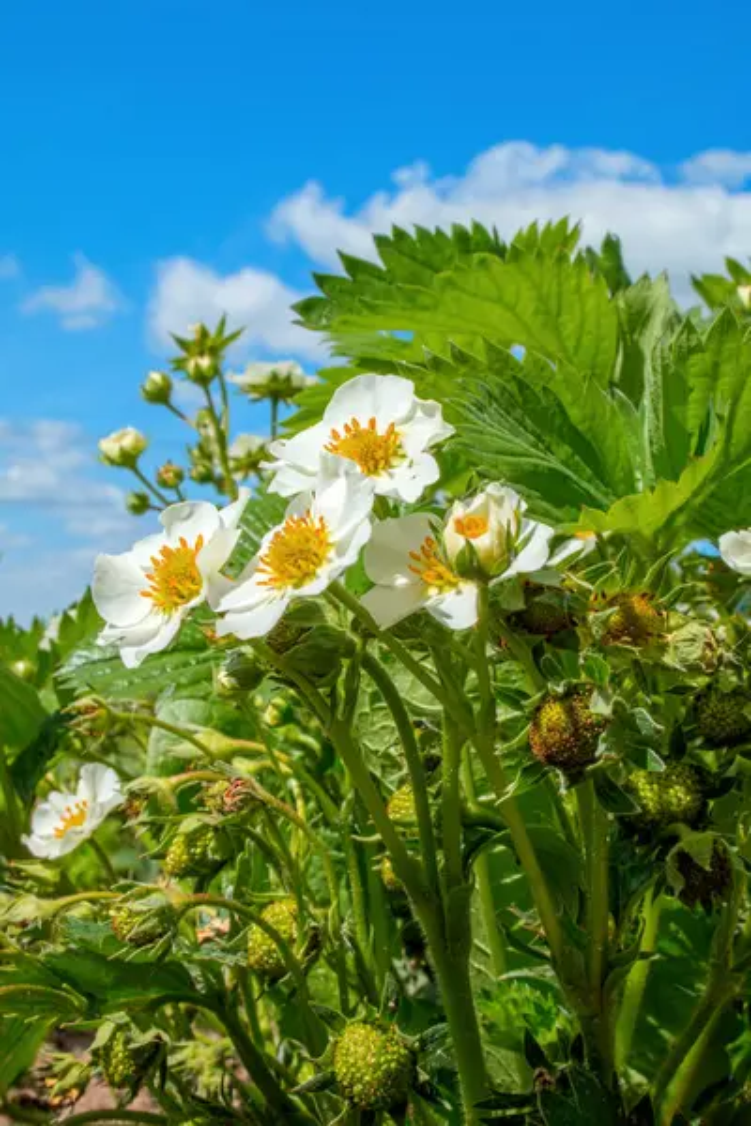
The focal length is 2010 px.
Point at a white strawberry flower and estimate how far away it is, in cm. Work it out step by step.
Location: (367, 440)
Edge pixels: (267, 464), (445, 423)
Size in pixels = sqrt((445 - 267)**2 + (464 - 423)**2) = 183 px
Physical size ~ 3.1 cm
Distance from the camera = focal length * physical size / size in pixels = 2010 * 3.1 / 183 = 34.0 cm
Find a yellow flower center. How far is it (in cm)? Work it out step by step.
Location: (175, 577)
Edge pixels: (158, 608), (199, 535)
Size in pixels = sqrt((199 - 158)**2 + (608 - 535)**2) = 84 px
Physical size ~ 1.4 cm
Distance from the camera = focal length * physical size / size in pixels = 2010 * 1.4 / 84 = 33.5 cm
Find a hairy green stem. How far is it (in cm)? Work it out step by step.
Location: (596, 914)
Edge pixels: (588, 779), (607, 1080)
Size in pixels = sqrt((607 - 588)**2 + (1080 - 779)**2) = 302 px
Physical size ~ 4.8 cm
Distance from the camera = focal length * physical size / size in pixels = 2010 * 4.8 / 302 = 31.9 cm
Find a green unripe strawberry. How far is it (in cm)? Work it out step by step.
Location: (374, 1066)
Edge pixels: (353, 1025), (391, 1108)
Size in pixels = sqrt((391 - 353)**2 + (1108 - 1025)**2) = 91 px
Physical size ~ 1.5 cm
Distance from the camera = focal length * physical size / size in pixels = 2010 * 1.5 / 91 = 33.1 cm
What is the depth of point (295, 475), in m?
0.334
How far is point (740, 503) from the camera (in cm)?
37.1
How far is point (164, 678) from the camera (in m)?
0.455
